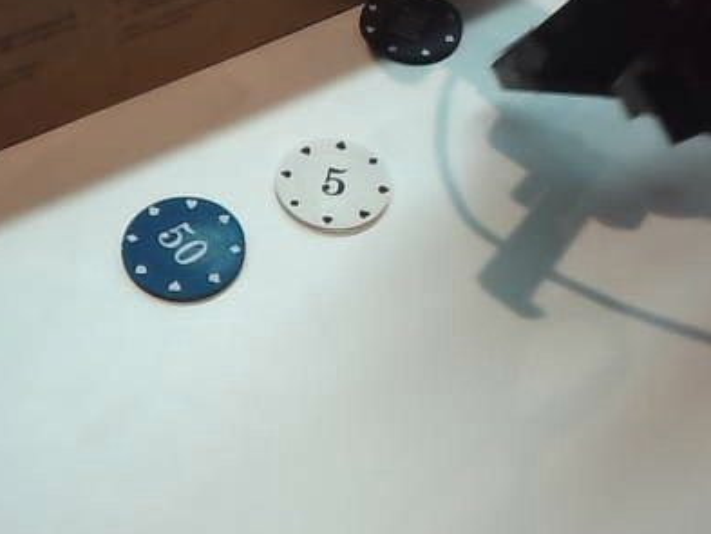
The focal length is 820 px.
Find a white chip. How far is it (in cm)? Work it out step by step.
Position in the image: (331, 181)
Edge pixels: (275, 185), (391, 185)
Size in pixels = 391 - 275 = 116 px
Real size ≈ 3.8 cm
Depth = focal length * real size / size in pixels = 820 * 3.8 / 116 = 26.9 cm
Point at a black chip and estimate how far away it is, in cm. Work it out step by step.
Position in the image: (407, 26)
Edge pixels: (360, 26), (462, 26)
Size in pixels = 462 - 360 = 102 px
Real size ≈ 3.8 cm
Depth = focal length * real size / size in pixels = 820 * 3.8 / 102 = 30.5 cm
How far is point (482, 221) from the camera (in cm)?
26.4
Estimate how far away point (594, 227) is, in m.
0.265
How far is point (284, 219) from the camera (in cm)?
26.2
